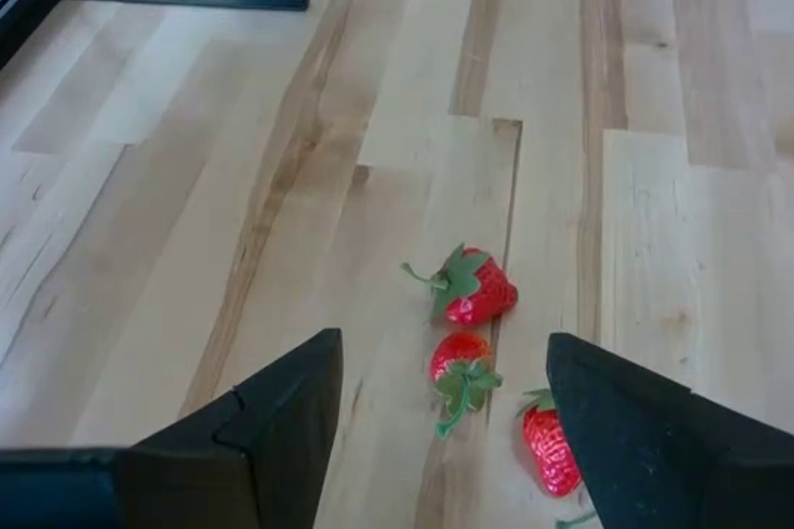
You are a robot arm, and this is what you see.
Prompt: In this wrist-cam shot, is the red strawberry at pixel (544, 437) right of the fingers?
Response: Yes.

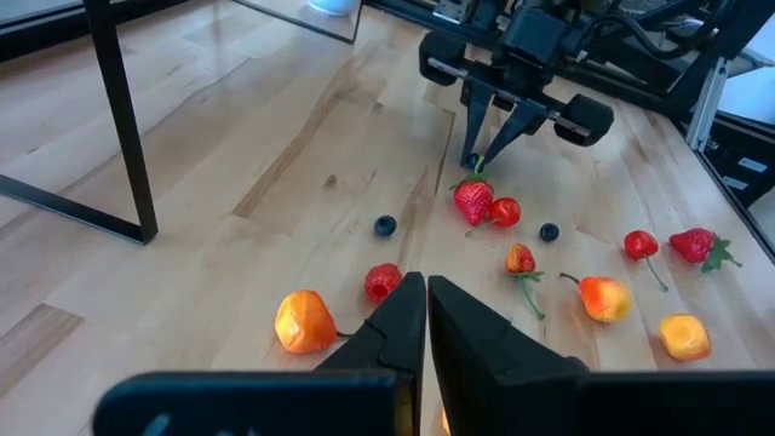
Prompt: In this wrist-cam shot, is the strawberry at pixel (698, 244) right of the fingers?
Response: Yes.

